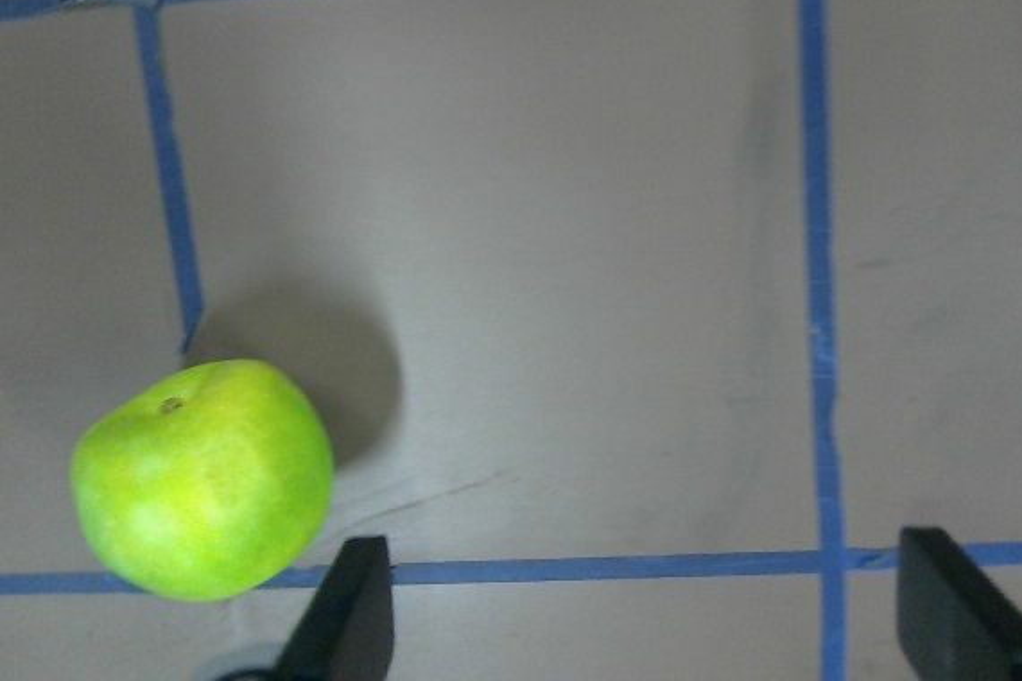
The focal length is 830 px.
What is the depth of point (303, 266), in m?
0.320
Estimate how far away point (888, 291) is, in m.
0.308
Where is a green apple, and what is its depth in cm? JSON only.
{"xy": [201, 482], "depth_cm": 26.5}
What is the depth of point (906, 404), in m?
0.316
